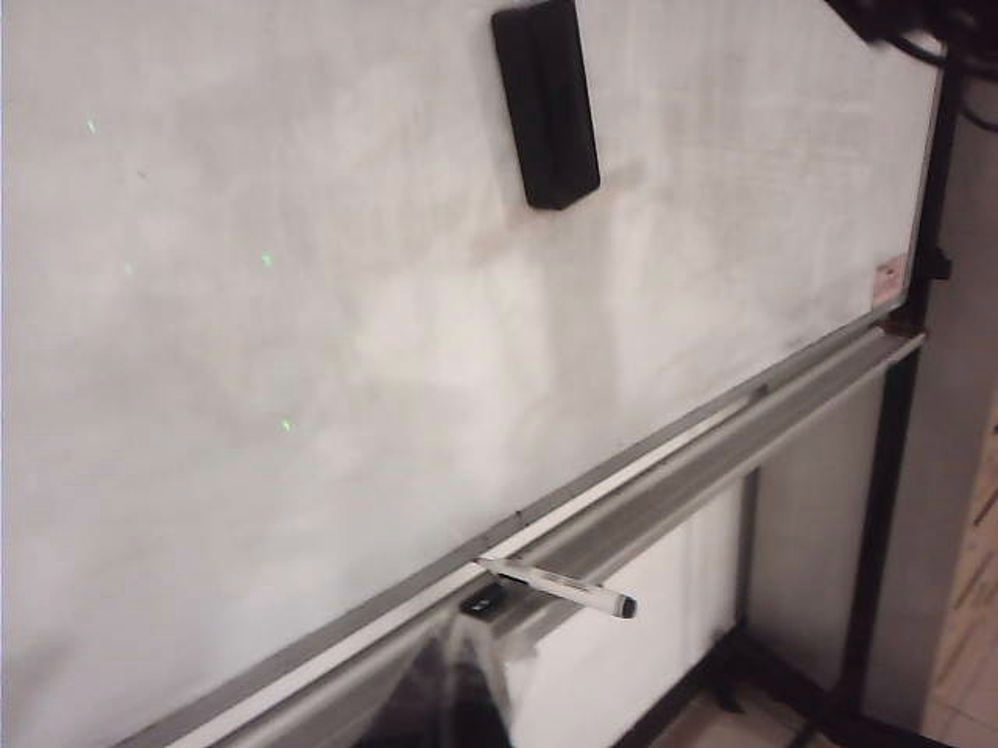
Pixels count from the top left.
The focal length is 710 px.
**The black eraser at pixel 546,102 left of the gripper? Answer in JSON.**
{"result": false}

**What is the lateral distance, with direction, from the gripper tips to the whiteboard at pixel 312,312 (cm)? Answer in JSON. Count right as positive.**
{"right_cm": -10.5}

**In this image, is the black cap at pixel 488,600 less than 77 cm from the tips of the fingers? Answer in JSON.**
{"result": true}

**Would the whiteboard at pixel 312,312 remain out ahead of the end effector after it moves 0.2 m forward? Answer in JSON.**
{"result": true}

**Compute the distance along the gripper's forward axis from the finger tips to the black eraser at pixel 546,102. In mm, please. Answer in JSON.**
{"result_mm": 409}

